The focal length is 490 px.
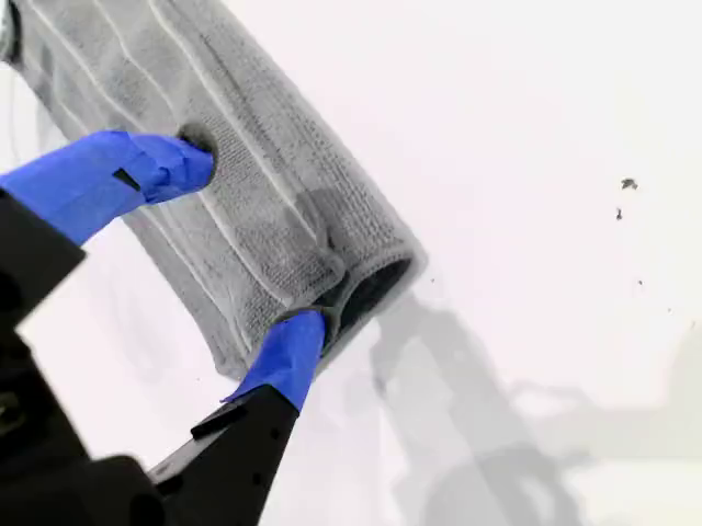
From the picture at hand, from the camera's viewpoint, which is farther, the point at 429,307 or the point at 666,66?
the point at 429,307

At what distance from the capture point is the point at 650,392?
0.464 ft

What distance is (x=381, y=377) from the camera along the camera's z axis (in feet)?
0.62

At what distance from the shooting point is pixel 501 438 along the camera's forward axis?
0.553ft

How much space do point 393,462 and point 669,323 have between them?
0.359 ft

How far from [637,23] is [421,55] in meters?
0.06

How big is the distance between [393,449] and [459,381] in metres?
0.04

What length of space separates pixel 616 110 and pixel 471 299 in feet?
0.23

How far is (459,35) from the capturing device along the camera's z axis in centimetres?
15.4

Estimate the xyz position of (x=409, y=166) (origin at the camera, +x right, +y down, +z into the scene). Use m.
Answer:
(0.019, -0.033, 0.168)

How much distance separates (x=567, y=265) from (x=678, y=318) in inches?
1.23

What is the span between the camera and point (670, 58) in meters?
0.13

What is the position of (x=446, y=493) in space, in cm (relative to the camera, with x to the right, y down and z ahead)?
(3.4, 8.5, 18.2)

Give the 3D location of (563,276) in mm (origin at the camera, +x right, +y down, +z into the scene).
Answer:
(63, 4, 151)

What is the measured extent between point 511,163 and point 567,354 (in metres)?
0.06

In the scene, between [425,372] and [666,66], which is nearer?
[666,66]

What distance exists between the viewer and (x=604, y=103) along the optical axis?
0.14m

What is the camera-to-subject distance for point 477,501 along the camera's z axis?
0.576 ft

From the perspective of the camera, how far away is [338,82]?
6.98 inches

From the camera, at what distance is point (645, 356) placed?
14.1cm
